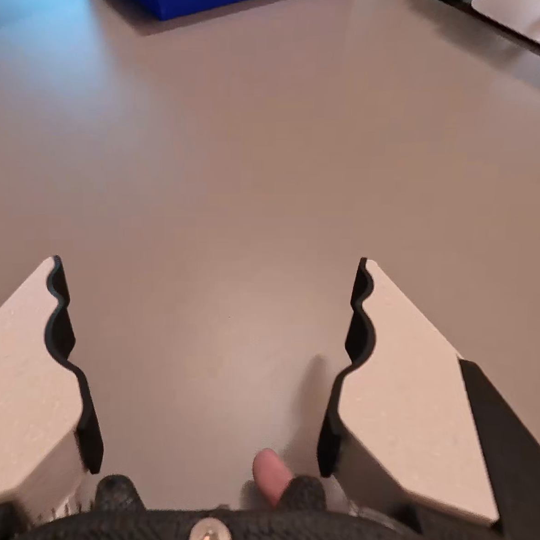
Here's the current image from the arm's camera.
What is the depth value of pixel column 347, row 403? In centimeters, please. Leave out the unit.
7.6
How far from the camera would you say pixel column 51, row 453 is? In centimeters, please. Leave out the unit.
5.7
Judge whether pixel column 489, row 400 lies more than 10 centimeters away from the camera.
no
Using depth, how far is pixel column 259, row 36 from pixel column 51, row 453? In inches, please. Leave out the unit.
15.8
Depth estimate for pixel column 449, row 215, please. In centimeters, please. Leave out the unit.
25.5
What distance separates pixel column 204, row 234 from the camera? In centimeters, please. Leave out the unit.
21.9
